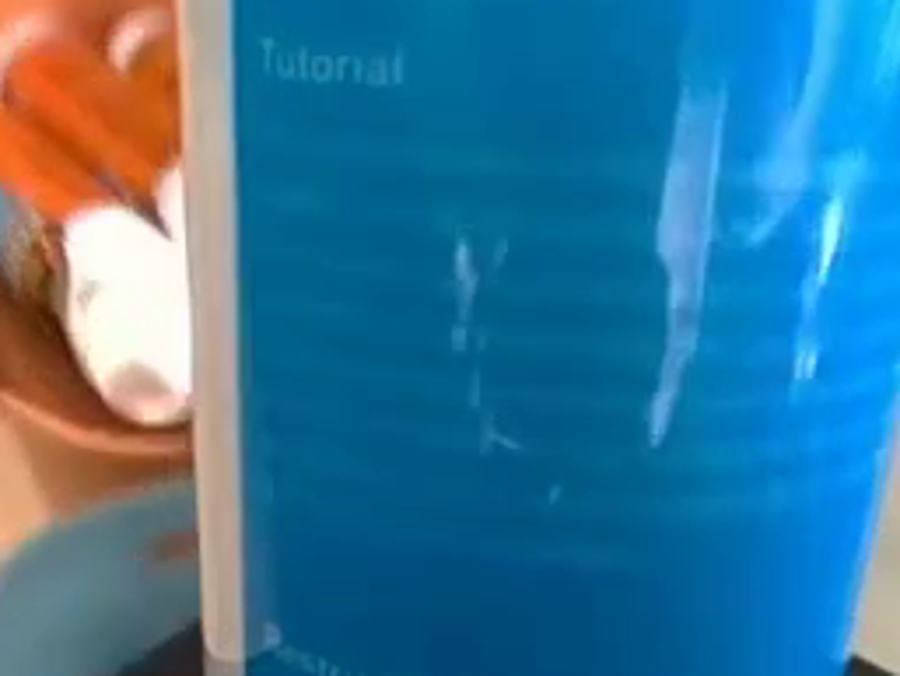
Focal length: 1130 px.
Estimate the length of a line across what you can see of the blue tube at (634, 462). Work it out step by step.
Physical size ≈ 4.2 cm
Edge pixels: (201, 462), (887, 462)
Size in pixels = 887 - 201 = 686 px
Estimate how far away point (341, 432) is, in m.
0.06
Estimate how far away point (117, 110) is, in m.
0.46
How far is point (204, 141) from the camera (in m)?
0.07
